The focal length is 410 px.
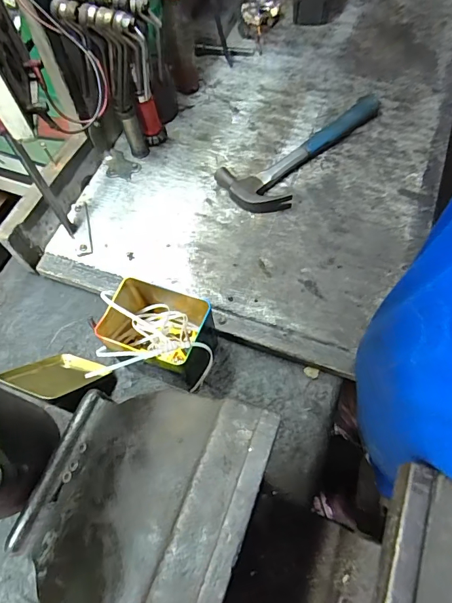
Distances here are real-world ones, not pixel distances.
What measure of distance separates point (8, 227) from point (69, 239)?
3.77 inches

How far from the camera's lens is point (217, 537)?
271mm

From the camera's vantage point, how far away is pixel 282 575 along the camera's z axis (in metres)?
0.357

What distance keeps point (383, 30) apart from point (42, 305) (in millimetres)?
901

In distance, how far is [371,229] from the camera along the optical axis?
66.8 centimetres

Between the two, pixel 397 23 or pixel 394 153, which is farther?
pixel 397 23

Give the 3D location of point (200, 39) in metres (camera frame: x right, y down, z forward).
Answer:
(-0.053, -0.550, 0.861)

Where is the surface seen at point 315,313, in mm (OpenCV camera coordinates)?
(132, 18, 603)

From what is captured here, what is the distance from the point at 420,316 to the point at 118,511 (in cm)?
27.1

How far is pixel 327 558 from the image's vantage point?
1.189 ft

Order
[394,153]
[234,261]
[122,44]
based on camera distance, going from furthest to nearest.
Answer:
[394,153]
[234,261]
[122,44]

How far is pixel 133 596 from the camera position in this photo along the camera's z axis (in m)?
0.265

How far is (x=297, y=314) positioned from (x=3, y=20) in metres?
0.497

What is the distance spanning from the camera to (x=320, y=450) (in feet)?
1.780

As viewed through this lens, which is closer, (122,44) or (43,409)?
(43,409)

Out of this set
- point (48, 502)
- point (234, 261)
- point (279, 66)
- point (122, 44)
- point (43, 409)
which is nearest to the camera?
point (48, 502)

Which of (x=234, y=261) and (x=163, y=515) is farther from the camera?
(x=234, y=261)

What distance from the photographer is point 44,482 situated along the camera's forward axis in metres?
0.368

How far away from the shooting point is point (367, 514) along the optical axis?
61.4 cm

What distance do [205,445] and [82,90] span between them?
1.946ft

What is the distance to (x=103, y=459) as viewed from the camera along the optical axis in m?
0.337

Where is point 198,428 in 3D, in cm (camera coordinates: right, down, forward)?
(-2.1, 9.6, 31.0)

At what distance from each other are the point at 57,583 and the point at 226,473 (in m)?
0.144
